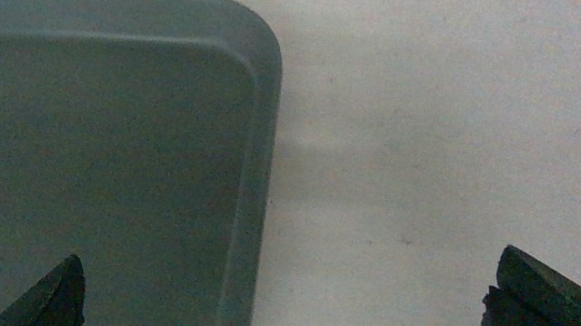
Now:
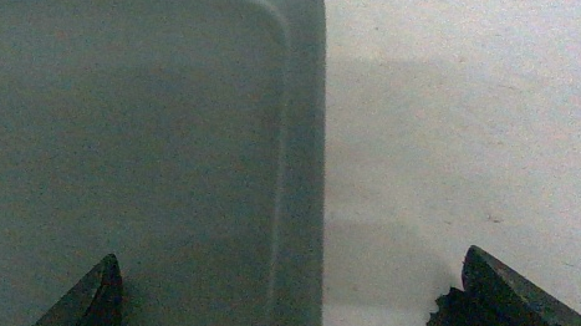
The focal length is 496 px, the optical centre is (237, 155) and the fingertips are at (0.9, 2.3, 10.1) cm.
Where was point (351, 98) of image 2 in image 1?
[304, 138]
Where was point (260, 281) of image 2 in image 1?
[215, 287]
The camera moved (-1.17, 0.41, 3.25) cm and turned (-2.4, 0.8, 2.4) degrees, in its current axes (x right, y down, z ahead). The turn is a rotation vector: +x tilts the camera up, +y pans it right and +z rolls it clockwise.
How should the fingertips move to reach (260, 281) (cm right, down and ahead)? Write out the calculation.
Match in image 1: (215, 287)
Lens distortion: small
With the camera's turn undone = (215, 287) rotated by (2.4, -0.8, -2.4) degrees = (213, 266)
Disparity in x = 213 − 260 = -47 px
Pixels from centre = 213 − 237 = -24 px
Depth = (focal length × move right − pixels from centre × move ahead) / disparity = (496 × (-1.17) − (-24) × 3.25) / (-47) = (-580.32 − (-78)) / (-47) = -502.32 / (-47) = 10.7 cm
Right of the camera = (x − centre x) × depth / focal length = (260 − 237) × 10.7 / 496 = 0.5 cm
Down from the camera = (y − centre y) × depth / focal length = (281 − 155) × 10.7 / 496 = 2.7 cm
From the fingertips = (right, down, depth) − fingertips = (0.5, 2.7, 10.7) − (0.9, 2.3, 10.1) = (-0.4, 0.4, 0.6) cm
Between the fingers? yes
